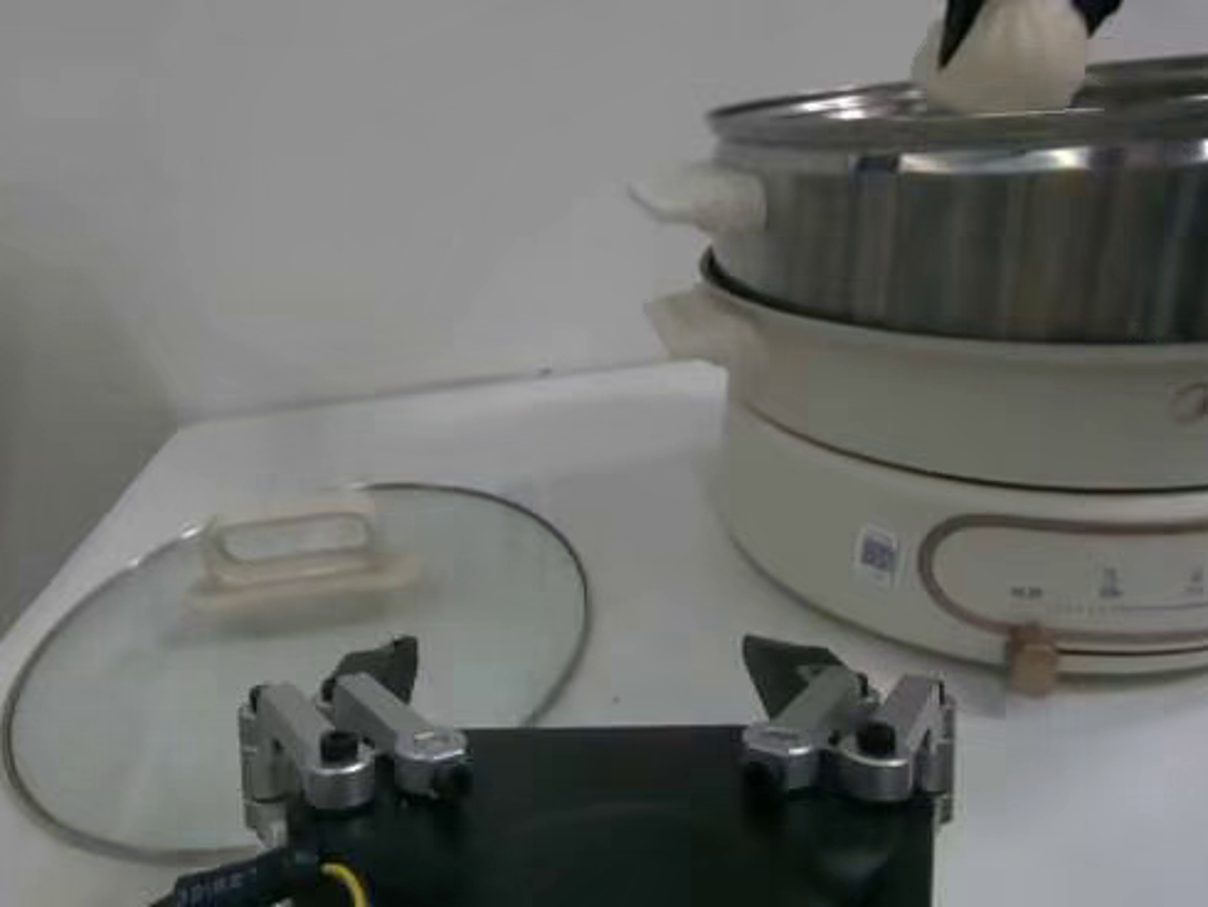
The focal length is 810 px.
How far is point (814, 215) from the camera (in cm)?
30.1
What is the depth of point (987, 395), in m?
0.28
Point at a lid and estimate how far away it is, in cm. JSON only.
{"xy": [240, 610], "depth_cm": 43.8}
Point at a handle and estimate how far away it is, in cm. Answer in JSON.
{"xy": [711, 195], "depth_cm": 33.3}
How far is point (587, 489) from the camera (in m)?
0.53
